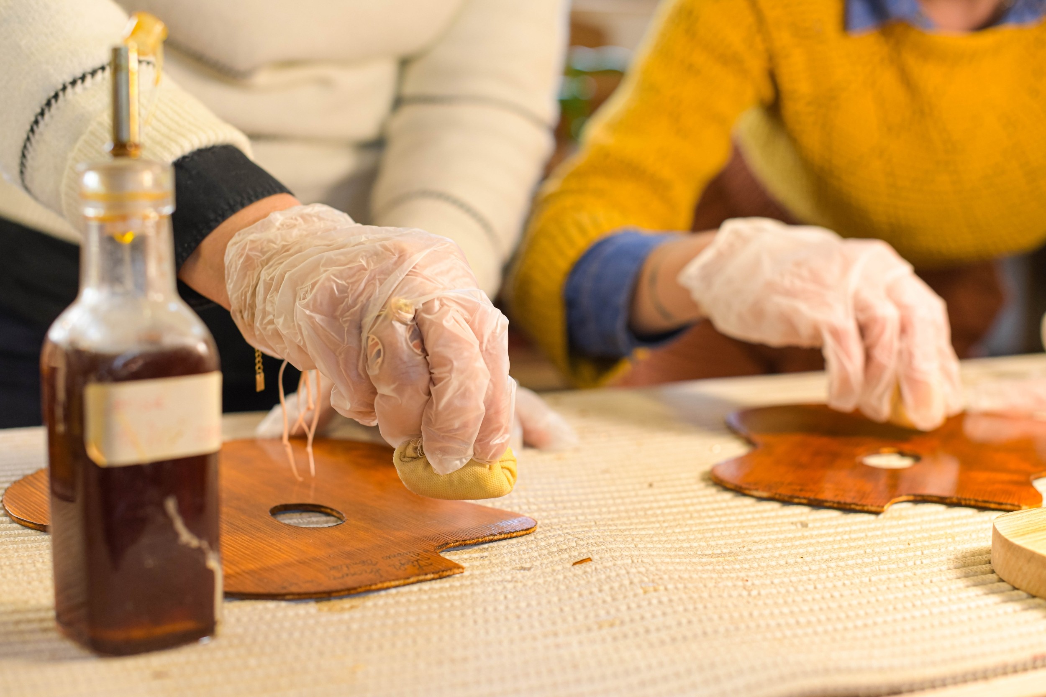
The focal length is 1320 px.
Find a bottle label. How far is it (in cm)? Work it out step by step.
Position in the image: (153, 419)
Edge pixels: (84, 430), (221, 409)
Size in the image = sqrt((221 - 84)^2 + (430 - 409)^2) = 139 px
Actual size ≈ 5.0 cm
Distance from the camera = focal length * actual size / size in the image = 1320 * 5.0 / 139 = 47.5 cm
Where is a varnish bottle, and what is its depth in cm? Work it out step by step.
Position in the image: (130, 417)
Edge pixels: (124, 51), (135, 652)
Size in the image = sqrt((135 - 124)^2 + (652 - 51)^2) = 601 px
Actual size ≈ 22.1 cm
Distance from the camera = focal length * actual size / size in the image = 1320 * 22.1 / 601 = 48.5 cm
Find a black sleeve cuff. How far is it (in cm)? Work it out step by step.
Position in the image: (212, 197)
Edge pixels: (179, 292), (237, 149)
Size in the image = sqrt((237 - 179)^2 + (292 - 149)^2) = 154 px
Actual size ≈ 7.5 cm
Distance from the camera = focal length * actual size / size in the image = 1320 * 7.5 / 154 = 64.3 cm
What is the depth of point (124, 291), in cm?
48.3
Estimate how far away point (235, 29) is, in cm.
83.1
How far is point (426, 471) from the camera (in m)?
0.594
